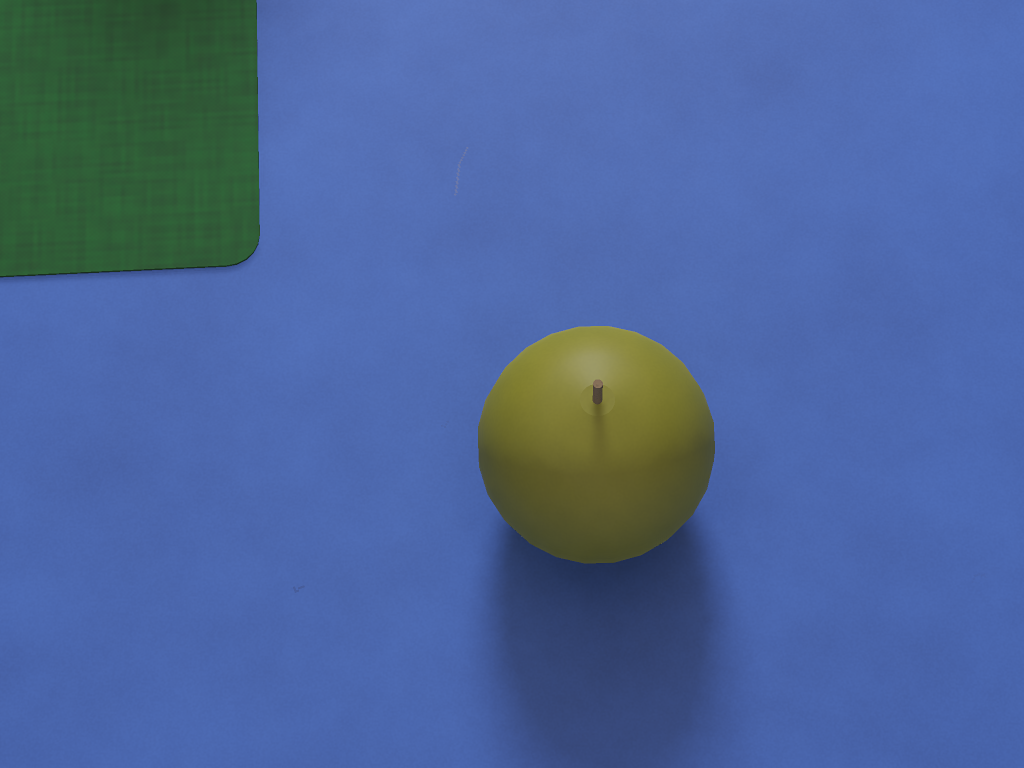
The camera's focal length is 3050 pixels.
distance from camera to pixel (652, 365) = 79.3 cm
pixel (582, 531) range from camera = 78.8 cm
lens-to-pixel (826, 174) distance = 87.6 cm
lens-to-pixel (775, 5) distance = 89.9 cm
